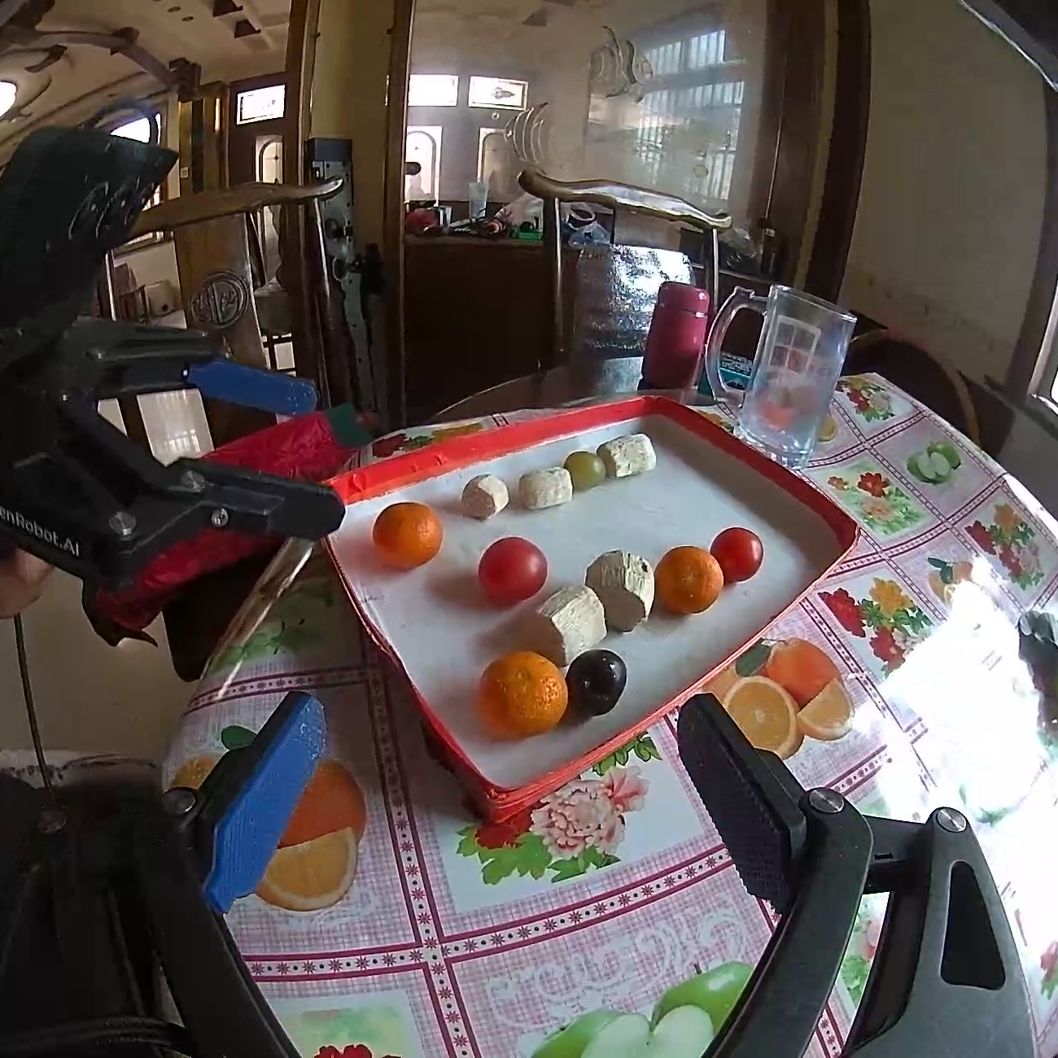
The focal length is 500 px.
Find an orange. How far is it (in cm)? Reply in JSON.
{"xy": [523, 688], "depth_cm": 18.1}
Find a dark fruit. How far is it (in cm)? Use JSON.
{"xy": [596, 677], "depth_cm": 19.2}
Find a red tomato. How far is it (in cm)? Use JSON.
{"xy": [514, 567], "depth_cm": 23.3}
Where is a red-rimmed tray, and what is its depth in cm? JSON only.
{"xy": [428, 615], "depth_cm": 24.1}
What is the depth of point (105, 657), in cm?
90.5
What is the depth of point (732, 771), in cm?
8.3
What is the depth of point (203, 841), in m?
0.062
